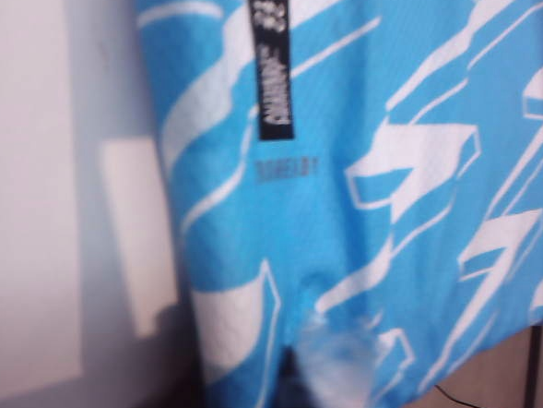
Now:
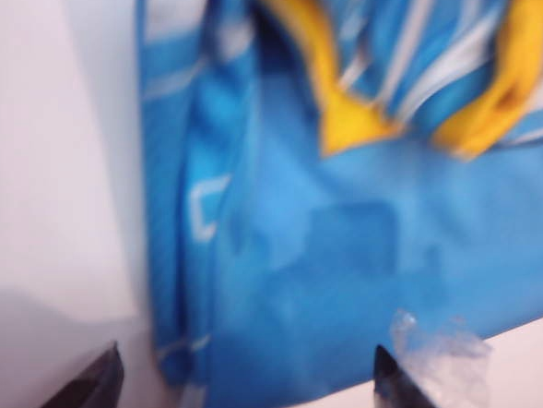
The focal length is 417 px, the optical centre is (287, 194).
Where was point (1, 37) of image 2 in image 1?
out of view
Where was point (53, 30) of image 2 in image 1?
out of view
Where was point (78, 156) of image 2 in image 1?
out of view
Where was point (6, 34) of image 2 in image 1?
out of view
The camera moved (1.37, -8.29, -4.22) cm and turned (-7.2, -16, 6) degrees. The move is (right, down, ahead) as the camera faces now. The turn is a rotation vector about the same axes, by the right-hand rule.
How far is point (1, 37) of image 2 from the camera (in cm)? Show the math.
In image 1: out of view, so can't triangulate
Depth by eye ≈ 9.5 cm
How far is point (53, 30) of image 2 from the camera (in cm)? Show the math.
In image 1: out of view, so can't triangulate
Depth by eye ≈ 9.8 cm
